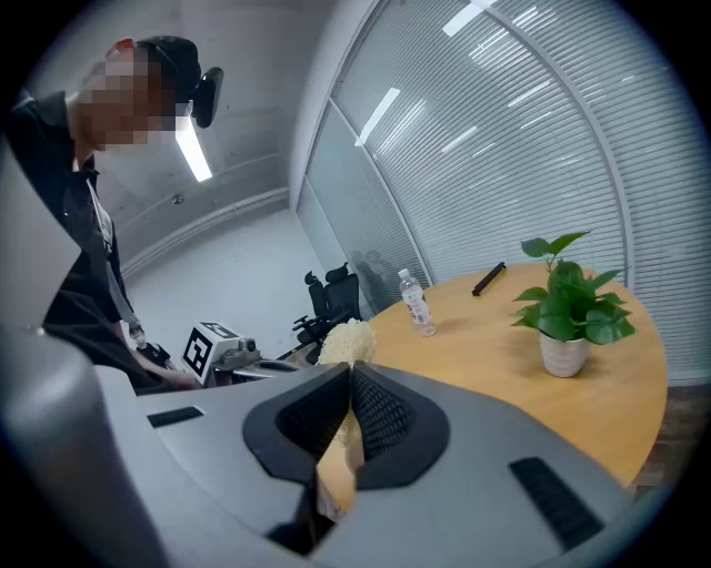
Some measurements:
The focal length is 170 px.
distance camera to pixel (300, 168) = 1.9 metres.
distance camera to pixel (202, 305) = 2.3 metres.
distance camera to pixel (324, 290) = 1.9 metres.
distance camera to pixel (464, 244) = 0.8 metres.
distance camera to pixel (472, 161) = 0.6 metres.
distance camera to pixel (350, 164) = 1.3 metres.
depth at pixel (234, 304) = 2.5 metres.
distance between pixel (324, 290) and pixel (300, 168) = 1.7 metres.
